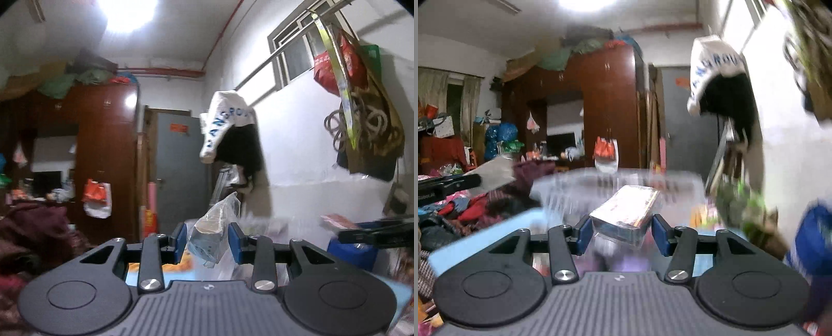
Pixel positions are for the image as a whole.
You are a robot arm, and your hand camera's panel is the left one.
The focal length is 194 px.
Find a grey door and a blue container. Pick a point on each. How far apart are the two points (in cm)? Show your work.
Grey door: at (181, 168), depth: about 279.2 cm
Blue container: at (349, 250), depth: about 56.0 cm
Offset in the image plane: about 103.8 cm
Depth offset = 279.2 - 56.0 = 223.2 cm
Straight-line distance = sqrt(offset in the image plane^2 + depth offset^2) = sqrt(103.8^2 + 223.2^2) = 246.2 cm
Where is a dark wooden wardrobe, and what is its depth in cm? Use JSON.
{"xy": [103, 155], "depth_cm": 215.5}
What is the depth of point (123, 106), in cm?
222.7
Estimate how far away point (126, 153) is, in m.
2.247
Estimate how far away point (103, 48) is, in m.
2.195
